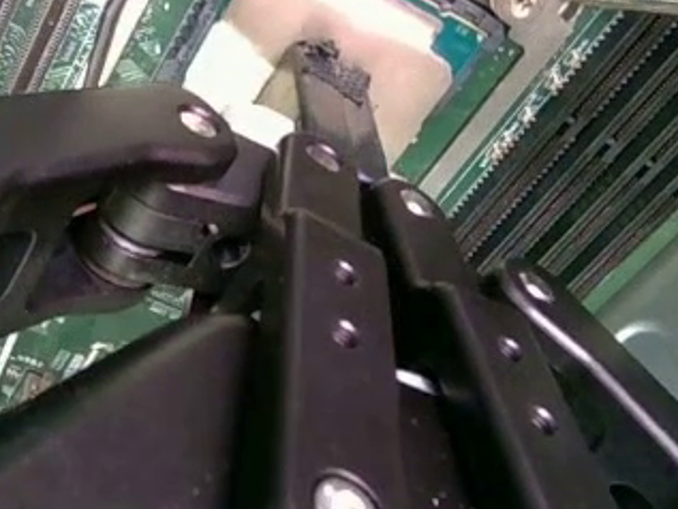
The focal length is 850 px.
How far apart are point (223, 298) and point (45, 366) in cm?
11.0

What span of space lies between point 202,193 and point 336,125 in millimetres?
36

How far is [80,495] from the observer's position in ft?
0.203

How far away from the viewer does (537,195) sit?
7.08 inches

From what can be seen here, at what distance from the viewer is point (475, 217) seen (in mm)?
181

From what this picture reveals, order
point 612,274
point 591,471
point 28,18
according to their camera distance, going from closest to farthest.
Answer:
point 591,471 < point 28,18 < point 612,274

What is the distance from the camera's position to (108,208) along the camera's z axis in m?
0.108

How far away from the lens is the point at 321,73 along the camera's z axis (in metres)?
0.146

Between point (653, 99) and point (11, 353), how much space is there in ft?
0.500

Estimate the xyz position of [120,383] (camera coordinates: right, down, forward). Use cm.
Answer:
(-1.9, 1.1, 7.3)

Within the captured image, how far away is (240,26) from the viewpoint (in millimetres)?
143

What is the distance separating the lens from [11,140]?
0.289 ft

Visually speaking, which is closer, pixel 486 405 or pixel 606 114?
pixel 486 405

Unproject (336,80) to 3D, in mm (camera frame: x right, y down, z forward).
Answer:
(0, -31, 147)

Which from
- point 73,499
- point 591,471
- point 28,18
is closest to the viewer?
point 73,499

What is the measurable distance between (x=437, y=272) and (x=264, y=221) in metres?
0.024

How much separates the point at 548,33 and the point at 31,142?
4.04 inches

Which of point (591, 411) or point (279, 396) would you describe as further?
point (591, 411)

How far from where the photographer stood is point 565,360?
117 millimetres

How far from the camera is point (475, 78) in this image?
0.161 metres

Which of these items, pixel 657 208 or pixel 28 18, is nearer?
pixel 28 18

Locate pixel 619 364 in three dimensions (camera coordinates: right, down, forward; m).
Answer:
(0.037, 0.014, 0.119)
